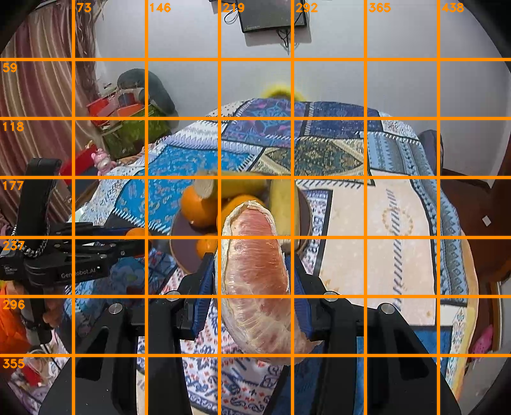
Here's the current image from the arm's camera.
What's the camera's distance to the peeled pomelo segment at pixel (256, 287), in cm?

10.1

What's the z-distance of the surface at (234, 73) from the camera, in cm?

111.8

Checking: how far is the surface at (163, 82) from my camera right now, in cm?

125.9

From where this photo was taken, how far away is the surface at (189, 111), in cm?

142.5

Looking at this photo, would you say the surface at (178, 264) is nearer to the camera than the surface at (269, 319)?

no

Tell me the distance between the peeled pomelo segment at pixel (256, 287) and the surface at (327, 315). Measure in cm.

4.4

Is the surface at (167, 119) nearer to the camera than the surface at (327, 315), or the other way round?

surface at (327, 315)

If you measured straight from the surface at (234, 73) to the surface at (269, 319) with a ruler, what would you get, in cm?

143.7

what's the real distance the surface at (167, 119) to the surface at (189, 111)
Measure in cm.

25.6

